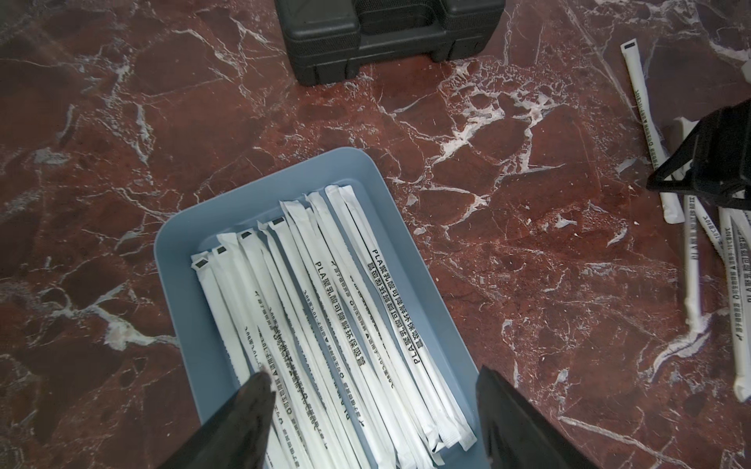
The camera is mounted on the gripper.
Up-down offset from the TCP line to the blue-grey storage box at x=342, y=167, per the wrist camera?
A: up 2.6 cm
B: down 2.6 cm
A
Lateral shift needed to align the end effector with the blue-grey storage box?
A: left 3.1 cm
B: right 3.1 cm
A
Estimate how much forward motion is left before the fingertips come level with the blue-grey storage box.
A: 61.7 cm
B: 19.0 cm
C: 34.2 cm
B
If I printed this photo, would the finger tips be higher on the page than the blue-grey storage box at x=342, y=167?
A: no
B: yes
A
